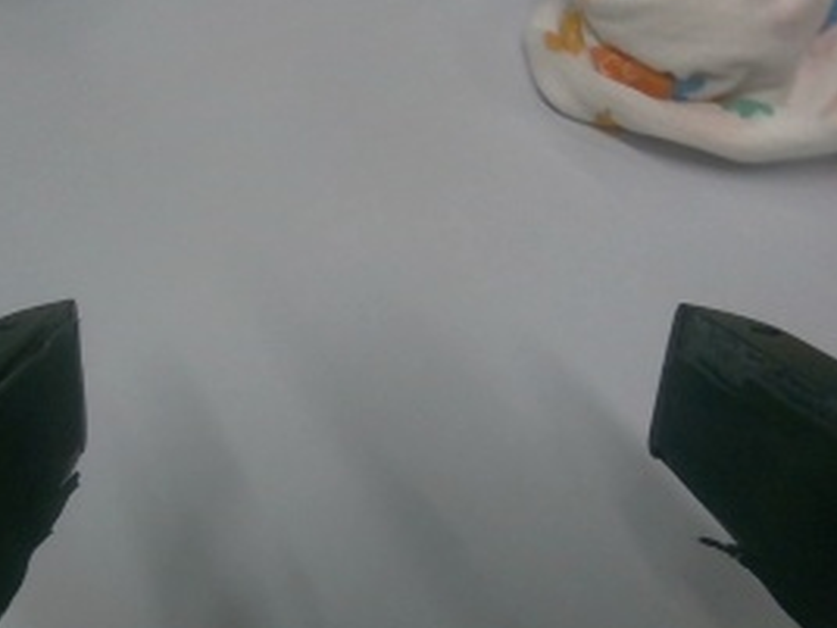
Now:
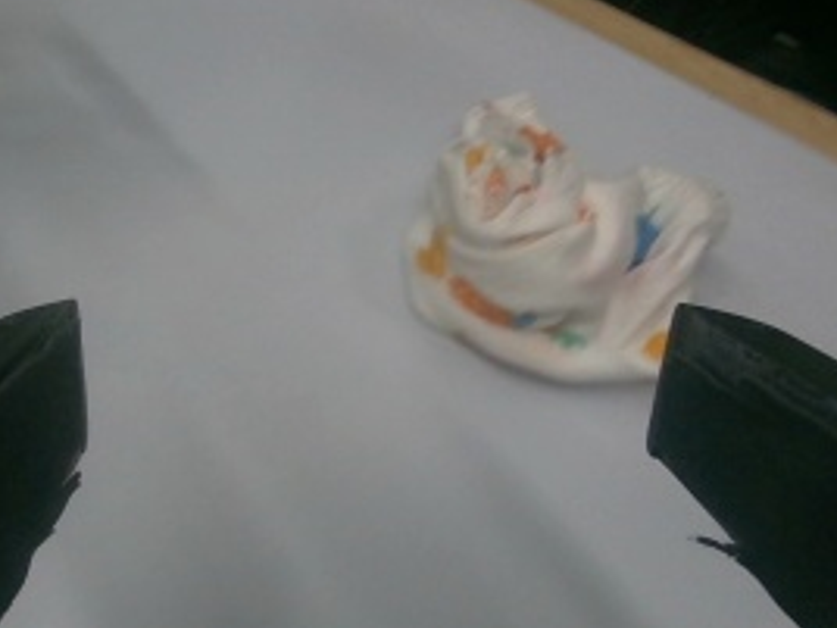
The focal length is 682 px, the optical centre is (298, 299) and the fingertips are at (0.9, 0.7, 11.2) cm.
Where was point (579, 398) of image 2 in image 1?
[763, 180]
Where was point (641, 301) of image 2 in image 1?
out of view
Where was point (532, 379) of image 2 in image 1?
[700, 162]
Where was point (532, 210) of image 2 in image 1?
out of view
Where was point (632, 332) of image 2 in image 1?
[832, 99]
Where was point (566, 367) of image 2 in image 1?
[747, 141]
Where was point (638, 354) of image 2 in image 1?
out of view
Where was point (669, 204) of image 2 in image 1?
out of view
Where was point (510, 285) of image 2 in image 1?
[675, 35]
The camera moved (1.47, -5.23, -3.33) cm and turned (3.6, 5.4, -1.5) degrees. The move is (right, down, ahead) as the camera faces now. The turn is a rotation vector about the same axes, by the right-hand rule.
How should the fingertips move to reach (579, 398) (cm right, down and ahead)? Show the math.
Match in image 1: (763, 180)
Lens distortion: small
Corrected for the turn = (763, 180) rotated by (-3.6, -5.4, 1.5) degrees = (673, 240)
Shift in y = 240 - 398 = -158 px
Pixels from centre = 240 - 299 = -59 px
Depth = (focal length * move down - pixels from centre * move ahead) / shift = (682 * (-5.23) - (-59) * (-3.33)) / (-158) = (-3566.86 - 196.47) / (-158) = -3763.33 / (-158) = 23.8 cm
Right of the camera = (x - centre x) * depth / focal length = (579 - 298) * 23.8 / 682 = 9.8 cm
Down from the camera = (y - centre y) * depth / focal length = (398 - 299) * 23.8 / 682 = 3.5 cm
From the fingertips = (right, down, depth) - fingertips = (9.8, 3.5, 23.8) - (0.9, 0.7, 11.2) = (8.9, 2.8, 12.6) cm
Would the fingertips close on that exact spot? no
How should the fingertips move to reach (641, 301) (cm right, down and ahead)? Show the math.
Match in image 1: out of view, so can't triangulate
Depth ~ 25.1 cm
Right of the camera = (x - centre x) * depth / focal length = (641 - 298) * 25.1 / 682 = 12.6 cm
Down from the camera = (y - centre y) * depth / focal length = (301 - 299) * 25.1 / 682 = 0.1 cm
From the fingertips = (right, down, depth) - fingertips = (12.6, 0.1, 25.1) - (0.9, 0.7, 11.2) = (11.7, -0.6, 13.9) cm
Would the fingertips close on that exact spot? no
